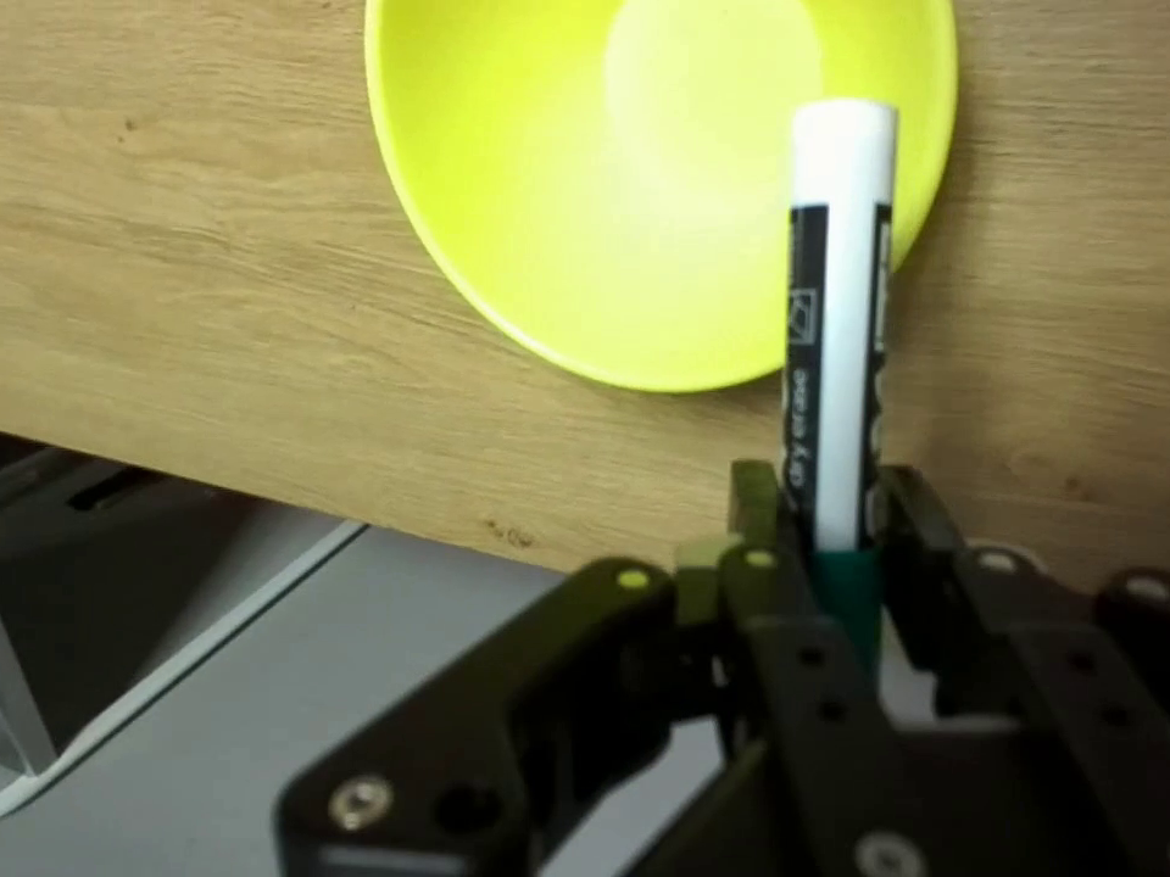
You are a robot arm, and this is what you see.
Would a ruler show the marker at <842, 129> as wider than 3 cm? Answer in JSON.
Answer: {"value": false}
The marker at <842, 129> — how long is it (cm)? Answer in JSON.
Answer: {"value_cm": 7.4}
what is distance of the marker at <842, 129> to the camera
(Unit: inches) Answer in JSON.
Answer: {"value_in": 5.6}
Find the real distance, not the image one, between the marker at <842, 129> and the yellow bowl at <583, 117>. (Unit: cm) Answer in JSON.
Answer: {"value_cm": 19.6}
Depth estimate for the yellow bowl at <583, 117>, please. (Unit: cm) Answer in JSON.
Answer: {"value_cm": 32.0}
